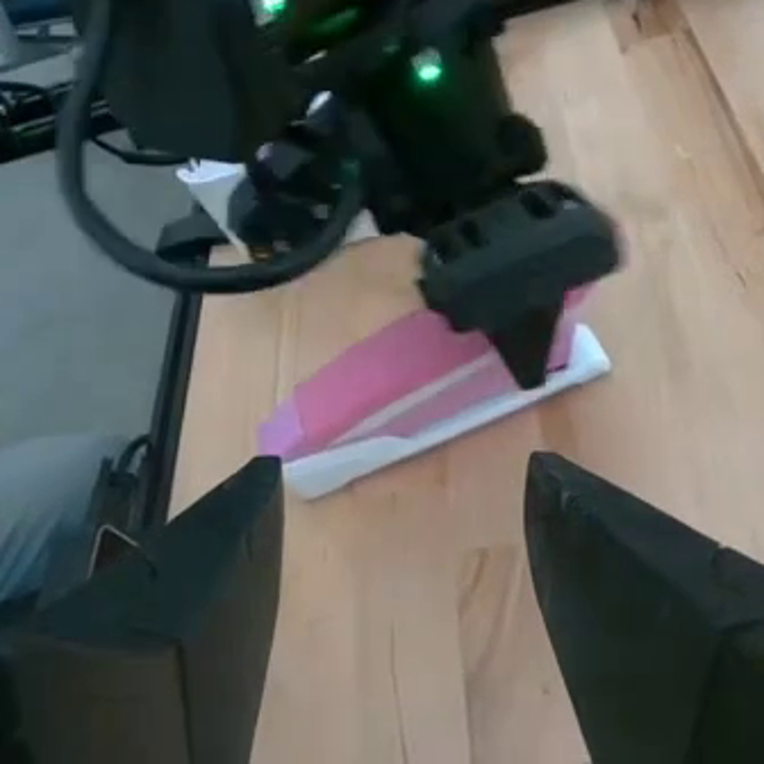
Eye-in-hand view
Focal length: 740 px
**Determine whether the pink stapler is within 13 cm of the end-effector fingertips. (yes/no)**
no

